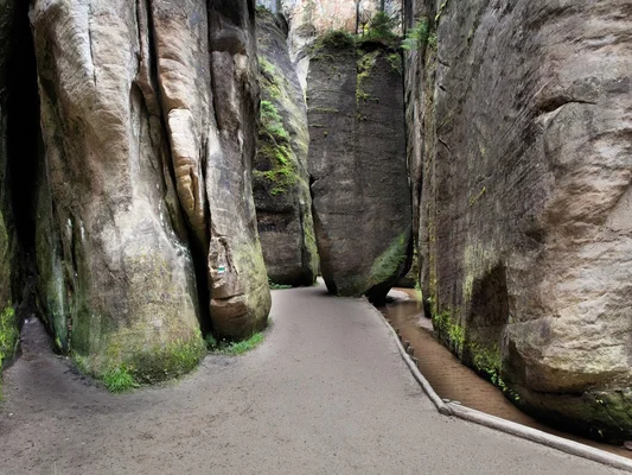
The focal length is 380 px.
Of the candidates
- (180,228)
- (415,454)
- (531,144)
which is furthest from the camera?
(180,228)

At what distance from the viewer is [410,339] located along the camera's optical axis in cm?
963

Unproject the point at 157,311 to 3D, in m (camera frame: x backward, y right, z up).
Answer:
(-5.73, -2.47, -1.15)

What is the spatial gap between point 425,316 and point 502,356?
7022mm

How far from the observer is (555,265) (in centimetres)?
436

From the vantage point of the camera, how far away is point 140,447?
3930mm

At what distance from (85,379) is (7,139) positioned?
4784mm

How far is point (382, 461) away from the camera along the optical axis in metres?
3.79

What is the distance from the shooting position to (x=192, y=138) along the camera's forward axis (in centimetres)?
700

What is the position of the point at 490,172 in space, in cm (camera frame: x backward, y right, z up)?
(-618, 279, 104)

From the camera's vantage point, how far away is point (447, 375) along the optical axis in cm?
677

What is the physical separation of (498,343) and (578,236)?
7.56 ft

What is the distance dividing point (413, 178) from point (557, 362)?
1042 centimetres

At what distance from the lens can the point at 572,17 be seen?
4.38 meters

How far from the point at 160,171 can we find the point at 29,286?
344cm

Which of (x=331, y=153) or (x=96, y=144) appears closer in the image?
(x=96, y=144)

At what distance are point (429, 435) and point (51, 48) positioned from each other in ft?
26.1

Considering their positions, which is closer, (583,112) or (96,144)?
(583,112)

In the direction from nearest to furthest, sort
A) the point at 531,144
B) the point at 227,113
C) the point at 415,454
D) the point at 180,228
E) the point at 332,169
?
the point at 415,454 → the point at 531,144 → the point at 180,228 → the point at 227,113 → the point at 332,169

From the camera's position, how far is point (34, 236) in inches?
288

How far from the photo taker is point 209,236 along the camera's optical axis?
7.37 meters

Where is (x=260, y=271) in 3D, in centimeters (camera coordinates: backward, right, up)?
(-865, -130, -78)
